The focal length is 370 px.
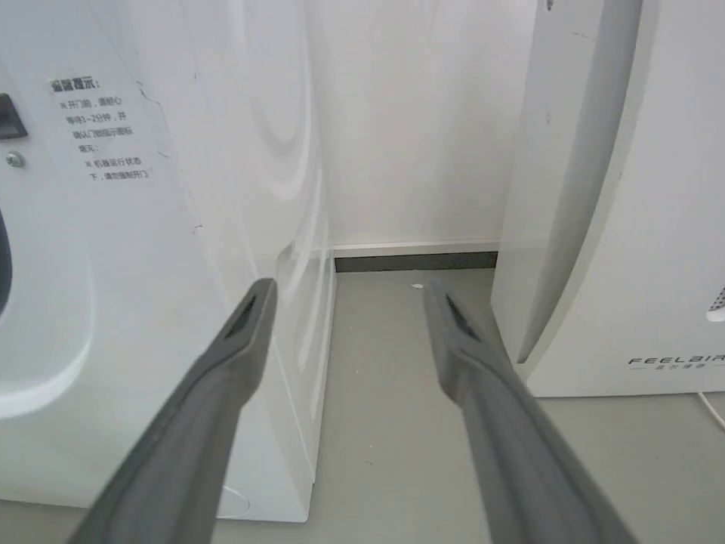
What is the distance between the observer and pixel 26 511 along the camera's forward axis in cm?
45.8

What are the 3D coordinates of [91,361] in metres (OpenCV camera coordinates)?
(-0.194, 0.064, 0.253)

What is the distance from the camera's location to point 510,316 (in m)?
0.59

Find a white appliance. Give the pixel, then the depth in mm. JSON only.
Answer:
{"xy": [656, 188], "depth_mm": 341}

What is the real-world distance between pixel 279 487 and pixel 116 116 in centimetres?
36.1

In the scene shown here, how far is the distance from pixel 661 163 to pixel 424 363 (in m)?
0.43

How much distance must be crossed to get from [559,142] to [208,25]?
35.0 centimetres

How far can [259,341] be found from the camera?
8.8 centimetres

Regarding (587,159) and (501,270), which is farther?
(501,270)

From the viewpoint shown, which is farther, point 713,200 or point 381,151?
point 381,151

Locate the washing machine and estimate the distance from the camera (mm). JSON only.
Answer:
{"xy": [127, 302], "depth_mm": 220}

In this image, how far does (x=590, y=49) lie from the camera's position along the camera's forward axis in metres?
0.32

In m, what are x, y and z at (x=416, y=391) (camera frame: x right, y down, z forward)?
(0.085, 0.191, 0.601)

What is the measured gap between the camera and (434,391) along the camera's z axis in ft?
1.95

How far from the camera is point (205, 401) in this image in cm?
6.9

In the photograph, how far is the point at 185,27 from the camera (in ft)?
0.56

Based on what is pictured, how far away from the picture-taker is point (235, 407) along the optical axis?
2.99 inches

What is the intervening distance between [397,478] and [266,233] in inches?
14.94
